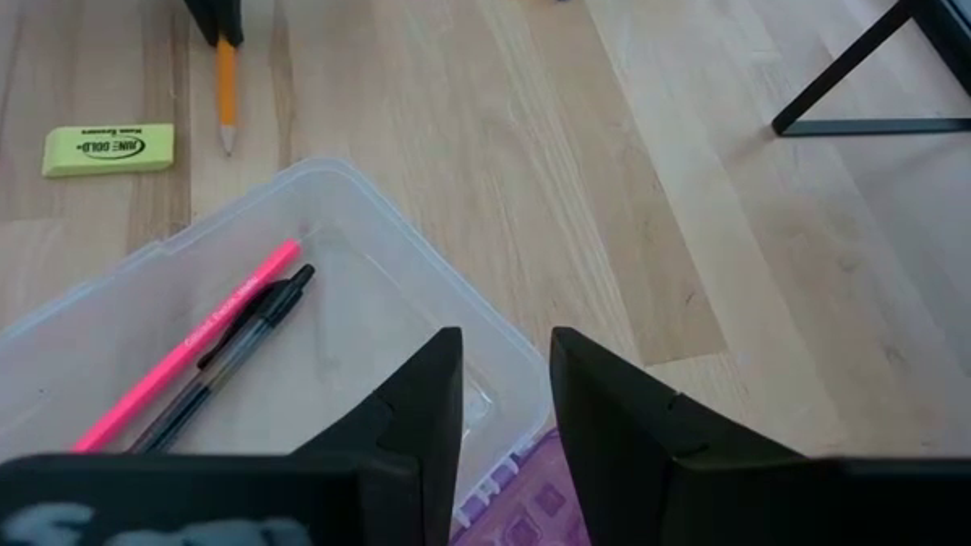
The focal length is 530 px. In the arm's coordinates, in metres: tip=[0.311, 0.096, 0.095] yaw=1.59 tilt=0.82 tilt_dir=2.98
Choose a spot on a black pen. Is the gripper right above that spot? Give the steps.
Black pen: pixel (237, 345)
Spot straight below the gripper: (428, 421)
Error right in the image ≈ -0.074 m
Error up in the image ≈ 0.023 m
Image right, in the arm's axes = (cos(yaw), sin(yaw)) = (cos(1.59), sin(1.59)) = (-0.019, 1.000)
Image up, in the arm's axes = (-sin(yaw), cos(yaw)) = (-1.000, -0.019)
Move = error right * image right + error up * image up = -0.074 * (-0.019, 1.000) + 0.023 * (-1.000, -0.019) = (-0.022, -0.074) m
Goal = tip + move = (0.311, 0.096) + (-0.022, -0.074) = (0.289, 0.022) m
Distance to move = sqrt((-0.022)^2 + (-0.074)^2) = 0.077 m
Lined up (within 0.02 m)? 0.077 >= 0.02, so no
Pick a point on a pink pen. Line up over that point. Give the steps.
Pink pen: pixel (205, 334)
Spot straight below the gripper: (428, 421)
Error right in the image ≈ -0.086 m
Error up in the image ≈ 0.027 m
Image right, in the arm's axes = (cos(yaw), sin(yaw)) = (cos(1.59), sin(1.59)) = (-0.019, 1.000)
Image up, in the arm's axes = (-sin(yaw), cos(yaw)) = (-1.000, -0.019)
Move = error right * image right + error up * image up = -0.086 * (-0.019, 1.000) + 0.027 * (-1.000, -0.019) = (-0.025, -0.087) m
Goal = tip + move = (0.311, 0.096) + (-0.025, -0.087) = (0.286, 0.009) m
Distance to move = sqrt((-0.025)^2 + (-0.087)^2) = 0.091 m
Lined up before moving (within 0.02 m)? 0.091 >= 0.02, so no
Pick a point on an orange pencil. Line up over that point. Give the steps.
Orange pencil: pixel (227, 52)
Spot straight below the gripper: (428, 421)
Error right in the image ≈ -0.103 m
Error up in the image ≈ 0.165 m
Image right, in the arm's axes = (cos(yaw), sin(yaw)) = (cos(1.59), sin(1.59)) = (-0.019, 1.000)
Image up, in the arm's axes = (-sin(yaw), cos(yaw)) = (-1.000, -0.019)
Move = error right * image right + error up * image up = -0.103 * (-0.019, 1.000) + 0.165 * (-1.000, -0.019) = (-0.163, -0.106) m
Goal = tip + move = (0.311, 0.096) + (-0.163, -0.106) = (0.148, -0.010) m
Distance to move = sqrt((-0.163)^2 + (-0.106)^2) = 0.194 m
Lined up before moving (within 0.02 m)? 0.194 >= 0.02, so no
